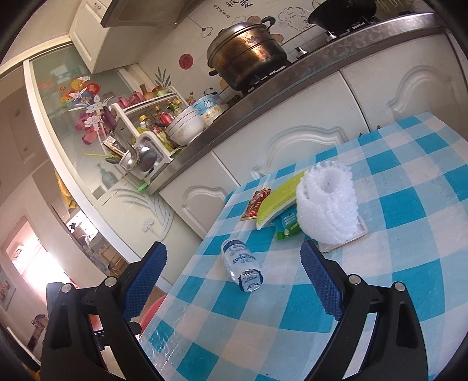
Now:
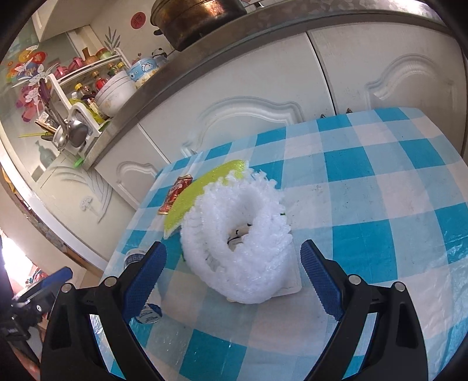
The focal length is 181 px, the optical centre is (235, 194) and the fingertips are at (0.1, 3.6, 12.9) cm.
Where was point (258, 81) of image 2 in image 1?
[311, 113]
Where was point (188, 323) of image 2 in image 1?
[287, 282]
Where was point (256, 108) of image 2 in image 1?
[311, 134]
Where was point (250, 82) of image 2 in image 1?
[305, 114]
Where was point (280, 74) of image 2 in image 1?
[327, 106]
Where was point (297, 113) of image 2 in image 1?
[342, 135]
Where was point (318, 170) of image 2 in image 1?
[363, 169]
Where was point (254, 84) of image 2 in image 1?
[309, 116]
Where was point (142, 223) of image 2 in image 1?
[223, 230]
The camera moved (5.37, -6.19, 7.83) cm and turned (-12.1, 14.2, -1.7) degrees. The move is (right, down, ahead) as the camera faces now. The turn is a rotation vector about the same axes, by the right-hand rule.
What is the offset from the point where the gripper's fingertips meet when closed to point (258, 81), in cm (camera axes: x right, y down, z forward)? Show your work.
Match in image 1: (311, 113)
Lens distortion: too large to triangulate
Estimated depth ≈ 26.0 cm
Right of the camera ≈ 3.9 cm
Down from the camera ≈ -18.9 cm
Offset = (right, down, depth) - fingertips = (3.9, -18.9, 26.0) - (0.1, 3.6, 12.9) = (3.8, -22.5, 13.1) cm
Would the fingertips close on that exact spot? no
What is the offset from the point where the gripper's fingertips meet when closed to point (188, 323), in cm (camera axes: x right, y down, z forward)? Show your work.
Match in image 1: (287, 282)
Lens distortion: too large to triangulate
Estimated depth ≈ 13.7 cm
Right of the camera ≈ -4.5 cm
Down from the camera ≈ 12.4 cm
Offset = (right, down, depth) - fingertips = (-4.5, 12.4, 13.7) - (0.1, 3.6, 12.9) = (-4.6, 8.8, 0.8) cm
Would the fingertips close on that exact spot? no
